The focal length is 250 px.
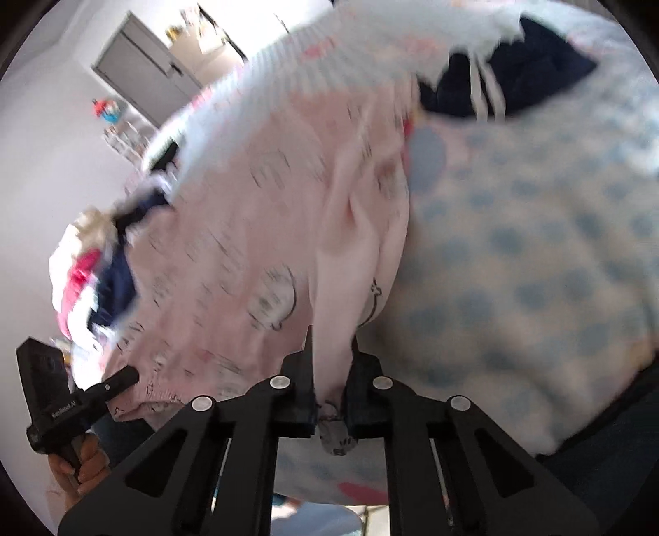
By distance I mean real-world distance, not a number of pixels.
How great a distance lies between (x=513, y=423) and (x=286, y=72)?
0.808 metres

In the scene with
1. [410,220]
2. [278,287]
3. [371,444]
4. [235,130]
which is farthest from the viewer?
[235,130]

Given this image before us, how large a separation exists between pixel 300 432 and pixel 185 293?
0.207 m

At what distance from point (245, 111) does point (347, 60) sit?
0.274m

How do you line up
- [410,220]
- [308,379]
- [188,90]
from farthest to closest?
[188,90] → [410,220] → [308,379]

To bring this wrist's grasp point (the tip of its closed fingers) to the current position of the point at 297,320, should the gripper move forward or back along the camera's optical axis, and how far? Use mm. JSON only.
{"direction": "forward", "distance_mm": 28}

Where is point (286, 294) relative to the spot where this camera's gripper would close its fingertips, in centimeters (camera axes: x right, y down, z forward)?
(-2.8, -2.0, 4.0)

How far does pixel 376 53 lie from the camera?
34.8cm

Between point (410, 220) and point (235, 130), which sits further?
point (235, 130)

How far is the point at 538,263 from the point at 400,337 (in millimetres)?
79

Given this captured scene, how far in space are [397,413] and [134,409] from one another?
0.880 feet

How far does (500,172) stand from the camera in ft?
0.381

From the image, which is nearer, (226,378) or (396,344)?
(396,344)

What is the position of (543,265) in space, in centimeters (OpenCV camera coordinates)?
(10.2, -0.2, 8.7)

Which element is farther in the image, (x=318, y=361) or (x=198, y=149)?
(x=198, y=149)

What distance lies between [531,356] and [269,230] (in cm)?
20.0

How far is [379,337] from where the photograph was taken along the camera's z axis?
0.128 m

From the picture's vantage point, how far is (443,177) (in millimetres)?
138

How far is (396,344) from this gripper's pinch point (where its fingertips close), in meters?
0.035

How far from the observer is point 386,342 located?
0.125 meters

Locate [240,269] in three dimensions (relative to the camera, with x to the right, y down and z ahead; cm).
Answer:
(-7.1, 0.0, 20.2)

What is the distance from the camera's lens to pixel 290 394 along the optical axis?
7.9cm

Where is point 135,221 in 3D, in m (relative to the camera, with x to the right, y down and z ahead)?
(-0.430, -0.109, 0.446)

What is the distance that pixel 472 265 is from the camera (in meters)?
0.108

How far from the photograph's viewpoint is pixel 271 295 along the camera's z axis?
17.6 centimetres

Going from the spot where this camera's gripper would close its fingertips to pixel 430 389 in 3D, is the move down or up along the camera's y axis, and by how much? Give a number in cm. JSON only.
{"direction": "down", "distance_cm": 2.1}

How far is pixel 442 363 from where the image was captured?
0.104m
